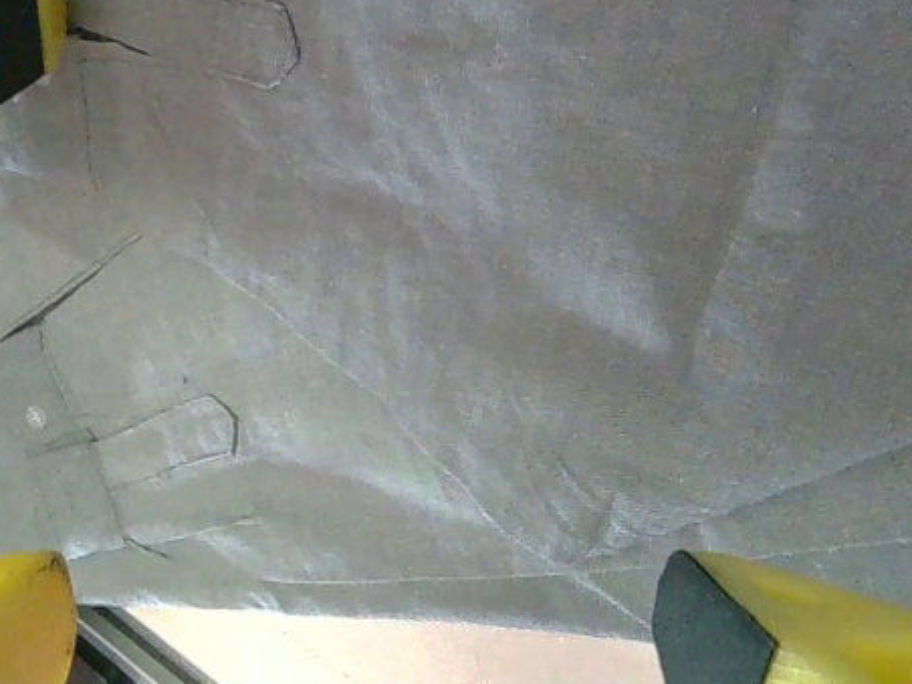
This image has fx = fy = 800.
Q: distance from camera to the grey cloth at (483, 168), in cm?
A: 21.4 cm.
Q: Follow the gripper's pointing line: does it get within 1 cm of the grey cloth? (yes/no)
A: No.
